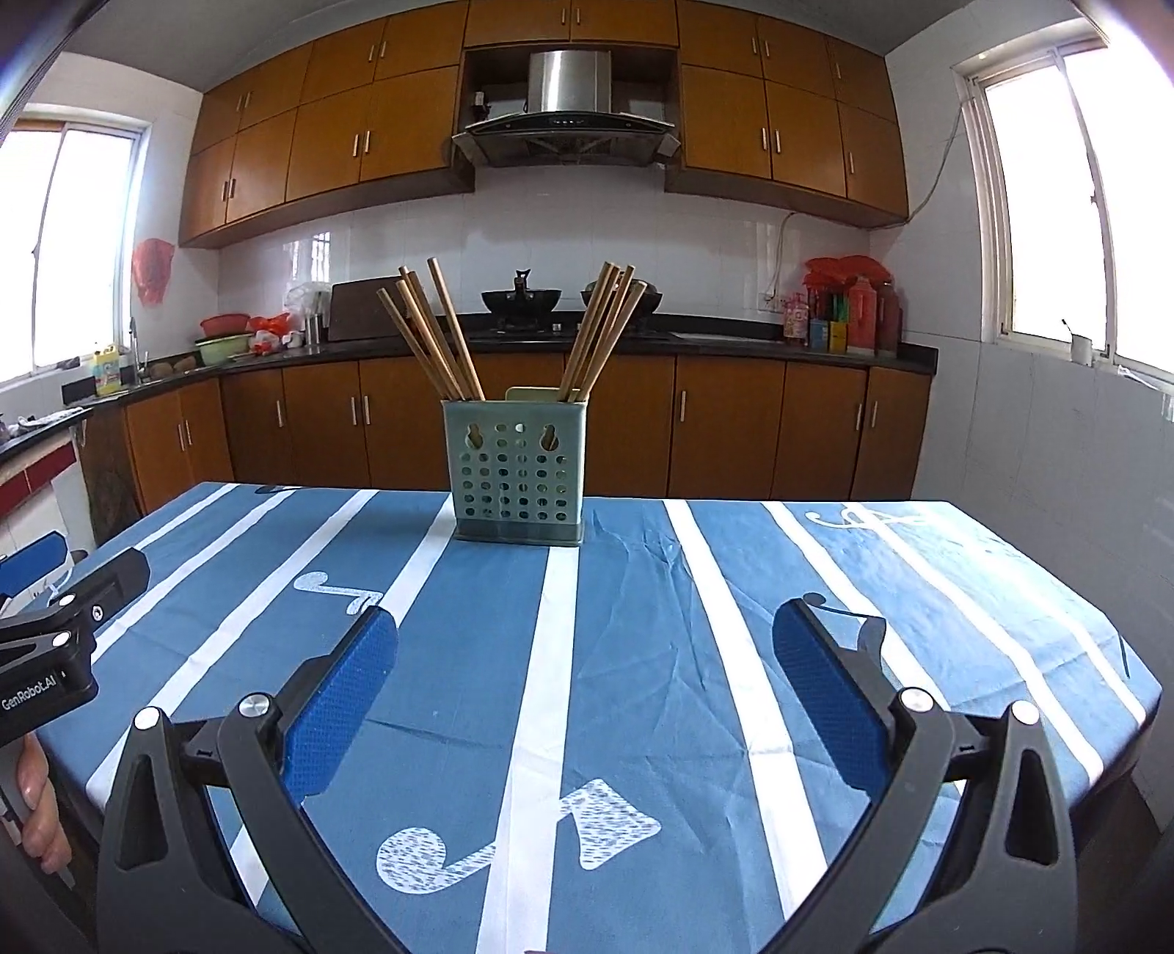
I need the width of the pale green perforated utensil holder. Around 128 millimetres.
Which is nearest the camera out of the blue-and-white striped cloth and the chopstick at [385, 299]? The blue-and-white striped cloth.
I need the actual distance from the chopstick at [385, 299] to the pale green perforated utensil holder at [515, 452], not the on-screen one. Around 180 millimetres.
